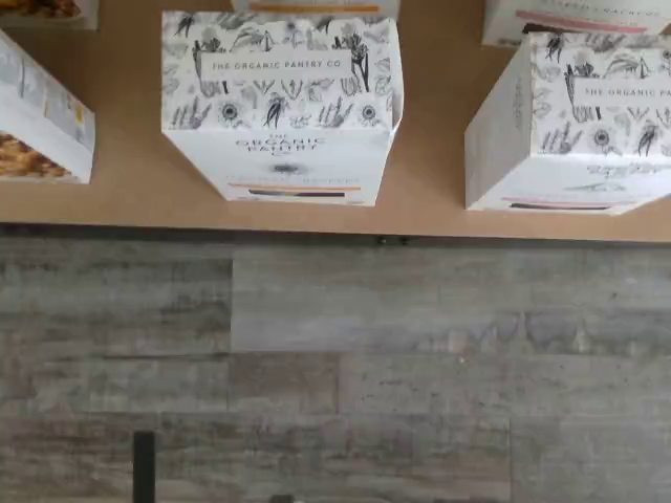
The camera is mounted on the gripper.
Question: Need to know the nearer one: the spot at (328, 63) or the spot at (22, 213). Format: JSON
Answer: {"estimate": "spot at (328, 63)"}

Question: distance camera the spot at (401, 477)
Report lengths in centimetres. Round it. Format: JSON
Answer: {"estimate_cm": 55}

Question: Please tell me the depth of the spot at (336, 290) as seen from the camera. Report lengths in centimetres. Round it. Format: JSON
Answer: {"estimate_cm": 57}

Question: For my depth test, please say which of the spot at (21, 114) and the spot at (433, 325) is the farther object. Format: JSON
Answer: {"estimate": "spot at (433, 325)"}

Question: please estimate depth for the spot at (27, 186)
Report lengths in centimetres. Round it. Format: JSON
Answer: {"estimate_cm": 50}

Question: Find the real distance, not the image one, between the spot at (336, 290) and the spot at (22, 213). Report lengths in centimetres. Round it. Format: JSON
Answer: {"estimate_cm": 26}

